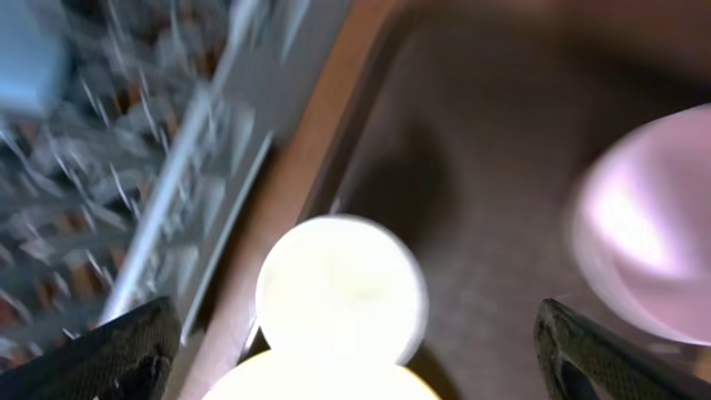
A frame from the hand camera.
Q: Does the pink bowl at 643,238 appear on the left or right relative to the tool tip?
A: Right!
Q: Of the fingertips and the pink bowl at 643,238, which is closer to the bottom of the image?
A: The fingertips.
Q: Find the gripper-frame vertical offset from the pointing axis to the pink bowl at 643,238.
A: 4.3 centimeters down.
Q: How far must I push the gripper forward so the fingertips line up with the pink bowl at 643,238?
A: Roughly 12.0 centimeters.
